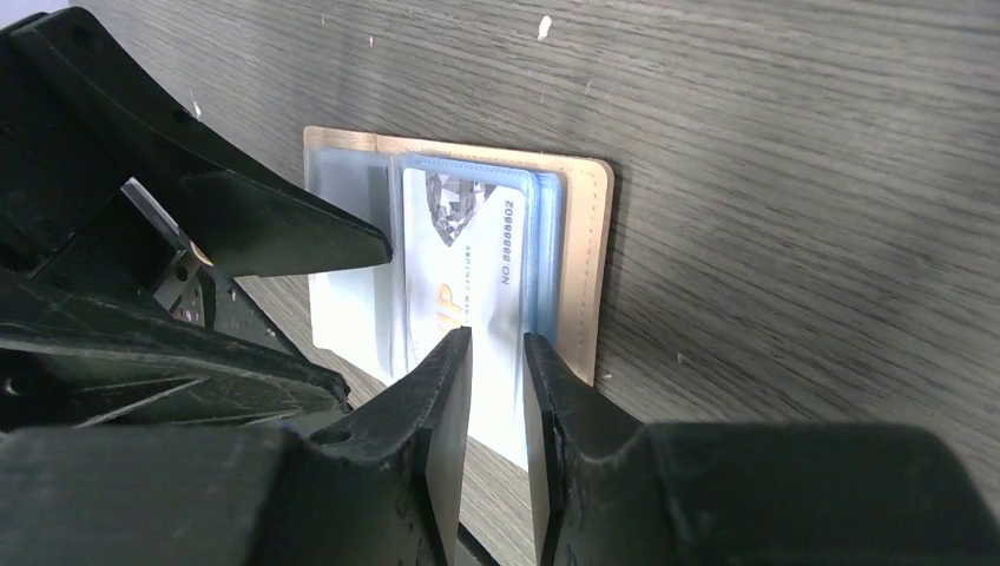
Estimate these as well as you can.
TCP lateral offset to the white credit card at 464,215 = left 0.9 cm
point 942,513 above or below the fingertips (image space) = below
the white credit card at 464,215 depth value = 15.9 cm
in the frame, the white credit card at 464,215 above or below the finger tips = above
